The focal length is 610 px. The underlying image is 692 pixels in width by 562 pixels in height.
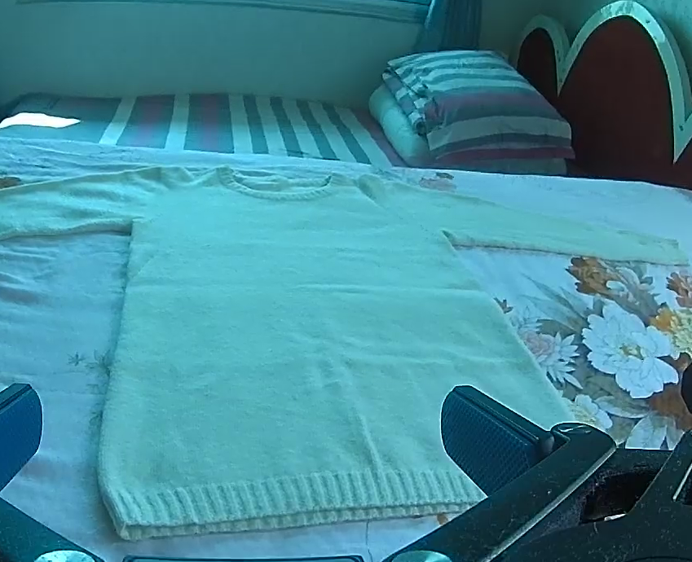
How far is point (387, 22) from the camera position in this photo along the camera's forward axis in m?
2.256

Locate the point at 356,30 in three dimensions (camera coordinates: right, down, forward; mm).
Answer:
(64, -976, 2247)

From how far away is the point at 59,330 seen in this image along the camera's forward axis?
47.1cm

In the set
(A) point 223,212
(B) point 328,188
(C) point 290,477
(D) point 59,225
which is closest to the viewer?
(C) point 290,477

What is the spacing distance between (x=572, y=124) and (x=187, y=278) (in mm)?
1839

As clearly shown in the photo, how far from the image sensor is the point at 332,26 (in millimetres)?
2217

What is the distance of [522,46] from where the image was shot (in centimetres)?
231.2

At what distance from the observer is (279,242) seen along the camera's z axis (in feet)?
2.188

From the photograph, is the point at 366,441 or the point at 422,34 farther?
the point at 422,34

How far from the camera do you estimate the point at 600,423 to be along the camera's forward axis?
0.485m

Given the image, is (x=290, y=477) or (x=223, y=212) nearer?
(x=290, y=477)

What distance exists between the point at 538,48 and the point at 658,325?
187.7 cm

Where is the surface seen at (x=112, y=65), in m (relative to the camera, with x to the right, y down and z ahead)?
(-0.868, -0.821, 2.082)

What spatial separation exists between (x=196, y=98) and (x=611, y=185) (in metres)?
1.626

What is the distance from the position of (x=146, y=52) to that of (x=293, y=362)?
1981mm

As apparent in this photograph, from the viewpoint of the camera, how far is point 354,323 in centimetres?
55.1

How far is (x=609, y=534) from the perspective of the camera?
0.070m

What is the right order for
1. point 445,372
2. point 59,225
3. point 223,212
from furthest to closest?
point 223,212, point 59,225, point 445,372

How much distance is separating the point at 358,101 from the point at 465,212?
1677 mm

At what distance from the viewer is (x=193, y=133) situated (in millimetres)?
1833

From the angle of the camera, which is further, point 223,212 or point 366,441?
point 223,212

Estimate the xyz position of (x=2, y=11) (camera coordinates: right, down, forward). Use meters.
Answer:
(-1.260, -1.014, 1.847)

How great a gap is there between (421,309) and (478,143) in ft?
4.221
